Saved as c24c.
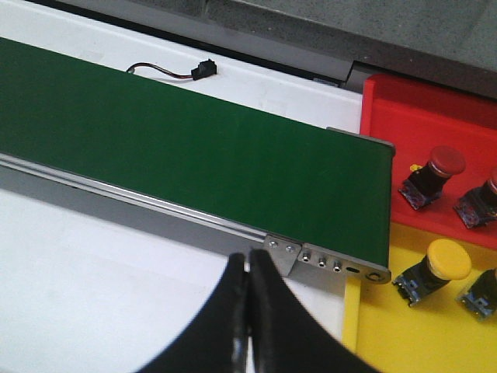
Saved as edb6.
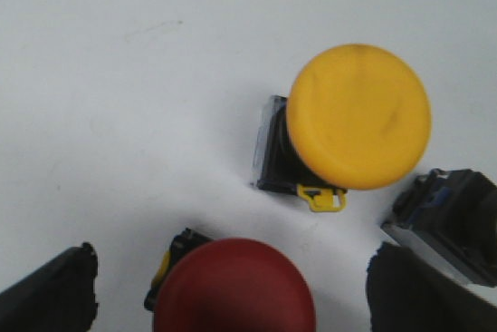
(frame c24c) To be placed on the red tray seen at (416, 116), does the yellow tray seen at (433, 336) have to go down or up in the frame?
up
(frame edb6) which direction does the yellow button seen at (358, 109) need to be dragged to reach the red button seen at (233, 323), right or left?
left
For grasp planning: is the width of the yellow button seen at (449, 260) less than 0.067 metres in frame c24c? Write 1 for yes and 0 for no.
1
